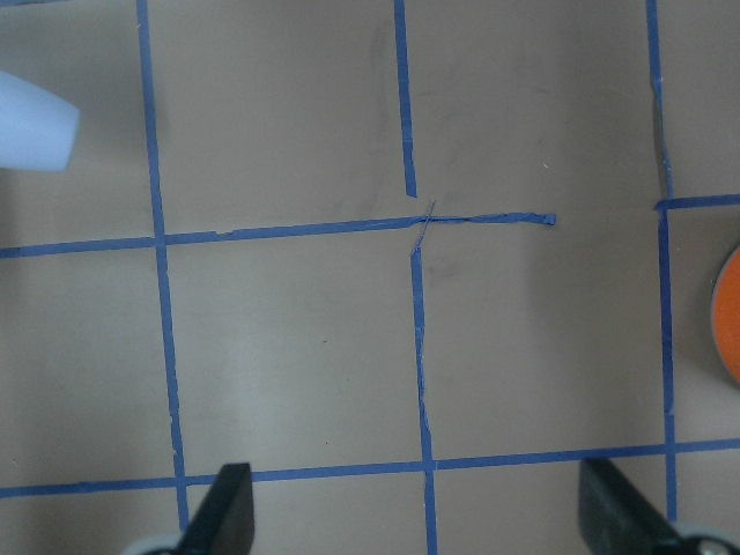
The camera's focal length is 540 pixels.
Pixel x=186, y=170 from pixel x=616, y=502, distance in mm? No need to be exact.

478

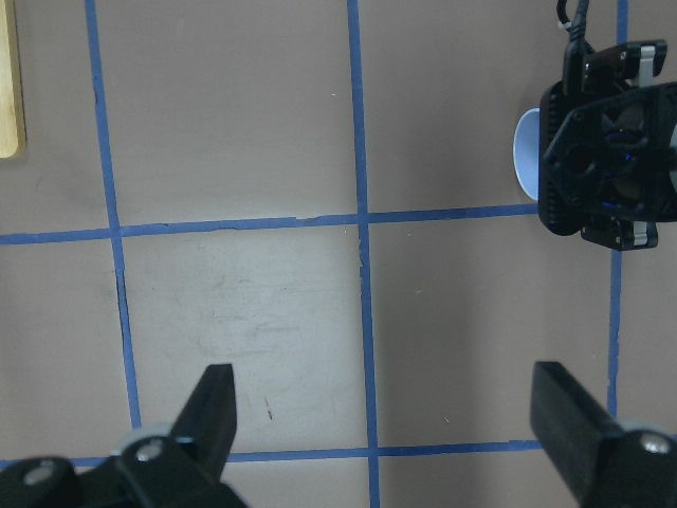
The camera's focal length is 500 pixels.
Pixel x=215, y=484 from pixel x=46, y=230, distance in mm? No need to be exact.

476

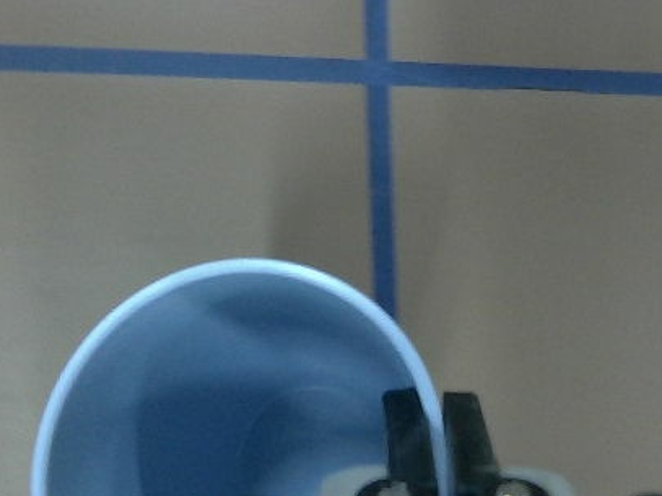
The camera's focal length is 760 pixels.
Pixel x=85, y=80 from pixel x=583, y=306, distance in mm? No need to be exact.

219

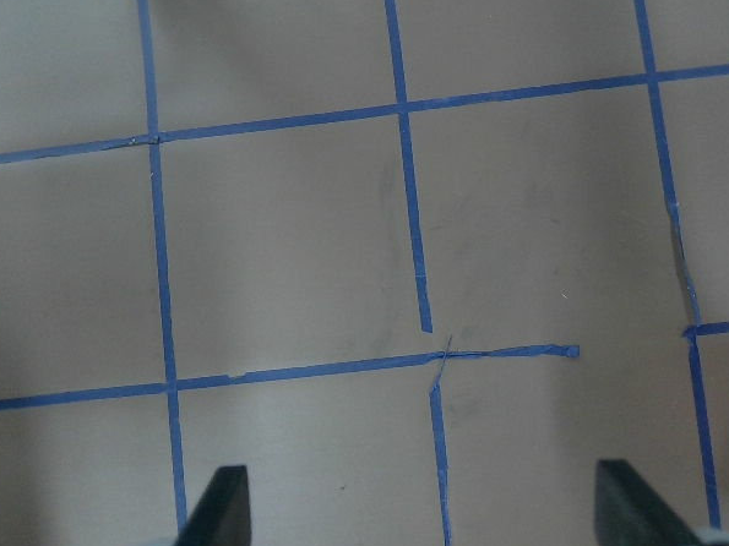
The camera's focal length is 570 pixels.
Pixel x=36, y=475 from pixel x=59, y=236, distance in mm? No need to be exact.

226

